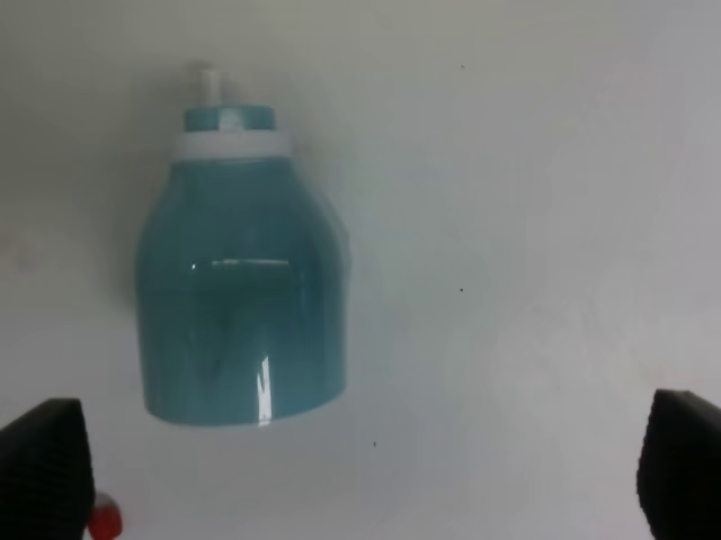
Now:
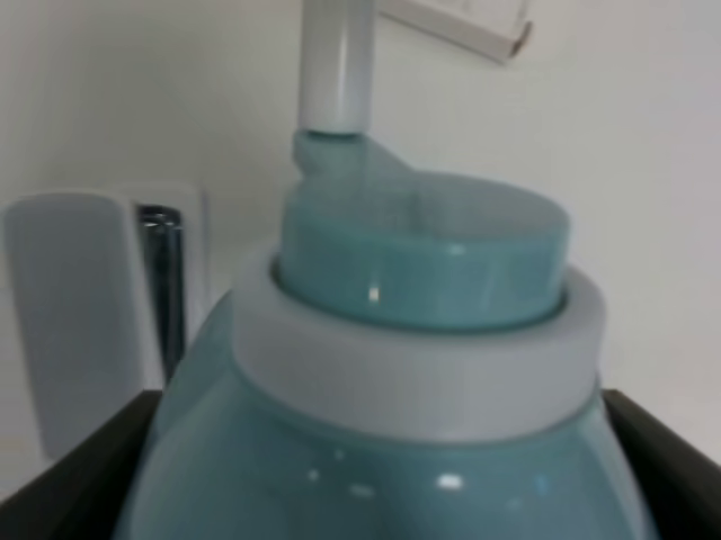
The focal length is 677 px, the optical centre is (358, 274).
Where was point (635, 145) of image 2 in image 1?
[340, 43]
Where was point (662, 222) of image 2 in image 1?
[369, 125]
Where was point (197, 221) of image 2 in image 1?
out of view
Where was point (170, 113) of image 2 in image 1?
out of view
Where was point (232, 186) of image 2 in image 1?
out of view
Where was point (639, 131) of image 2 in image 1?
[343, 27]
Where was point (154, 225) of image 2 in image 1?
out of view
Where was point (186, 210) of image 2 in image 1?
out of view
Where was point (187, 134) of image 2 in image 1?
out of view
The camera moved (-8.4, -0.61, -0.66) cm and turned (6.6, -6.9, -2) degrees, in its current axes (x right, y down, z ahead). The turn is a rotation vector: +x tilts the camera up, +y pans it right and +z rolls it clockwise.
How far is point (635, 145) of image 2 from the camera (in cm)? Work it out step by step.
In image 1: (340, 43)
Lens distortion: small
Corrected for the turn = (340, 43) rotated by (-6.6, 6.9, 2) degrees = (428, 127)
Shift in x = 428 − 635 = -207 px
Pixels from centre = 428 − 358 = 70 px
Depth = (focal length × move right − pixels from centre × move ahead) ÷ shift = (677 × (-8.4) − 70 × (-0.66)) ÷ (-207) = (-5686.8 − (-46.2)) ÷ (-207) = -5640.6 ÷ (-207) = 27.2 cm
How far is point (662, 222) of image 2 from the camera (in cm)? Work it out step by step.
In image 1: (369, 125)
Lens distortion: small
Corrected for the turn = (369, 125) rotated by (-6.6, 6.9, 2) degrees = (454, 206)
Shift in x = 454 − 662 = -208 px
Pixels from centre = 454 − 358 = 96 px
Depth = (focal length × move right − pixels from centre × move ahead) ÷ shift = (677 × (-8.4) − 96 × (-0.66)) ÷ (-208) = (-5686.8 − (-63.36)) ÷ (-208) = -5623.44 ÷ (-208) = 27.0 cm
